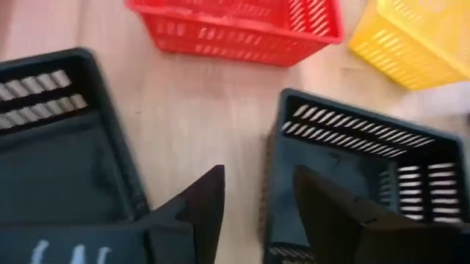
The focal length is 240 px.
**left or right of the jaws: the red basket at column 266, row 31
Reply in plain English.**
Hmm, right.

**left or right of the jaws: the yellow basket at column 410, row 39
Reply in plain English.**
Hmm, right.

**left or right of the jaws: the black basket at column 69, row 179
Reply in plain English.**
Hmm, left.

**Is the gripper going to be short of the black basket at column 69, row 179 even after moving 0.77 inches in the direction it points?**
Yep.

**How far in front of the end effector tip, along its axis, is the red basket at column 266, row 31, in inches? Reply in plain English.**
Still 3.1 inches.

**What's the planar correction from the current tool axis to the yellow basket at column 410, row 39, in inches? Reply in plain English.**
Go 5.3 inches right and 2.4 inches up.

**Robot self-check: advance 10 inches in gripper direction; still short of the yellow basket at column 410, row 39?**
Nope.

